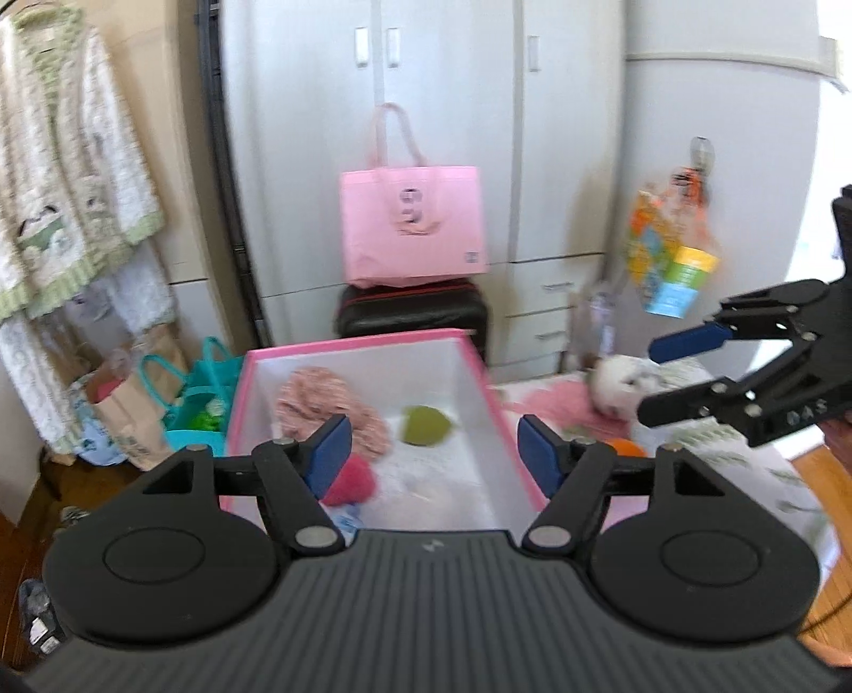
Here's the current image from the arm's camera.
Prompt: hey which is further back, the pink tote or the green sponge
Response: The pink tote is more distant.

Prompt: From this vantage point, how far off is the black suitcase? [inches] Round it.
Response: The black suitcase sits about 34 inches away.

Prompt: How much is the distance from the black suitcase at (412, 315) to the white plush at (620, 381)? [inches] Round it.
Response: Estimated: 21 inches.

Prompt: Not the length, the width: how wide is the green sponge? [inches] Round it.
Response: The green sponge: about 2 inches.

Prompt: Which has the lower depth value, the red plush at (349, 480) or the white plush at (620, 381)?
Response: The nearer one is the red plush.

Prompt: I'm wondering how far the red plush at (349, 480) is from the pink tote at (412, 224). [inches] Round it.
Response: Straight line: 26 inches.

